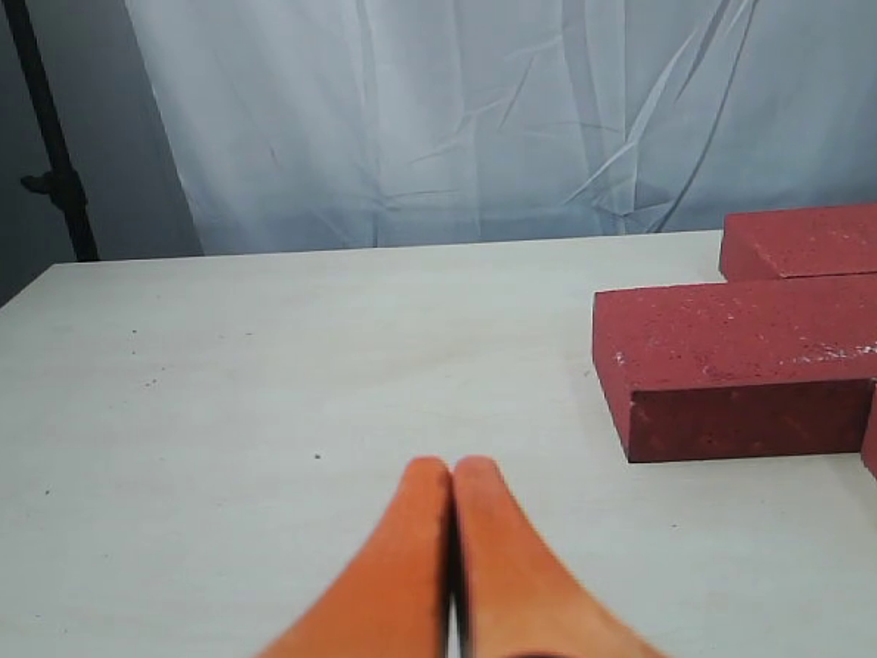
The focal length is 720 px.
Query: lateral offset of the brick seen at 750,368 from the gripper fingers?
Result: About 16.4 cm to the right, I think.
Query: How far should the end effector advance along its axis to be level with the brick seen at 750,368?
Result: Estimated 25.6 cm.
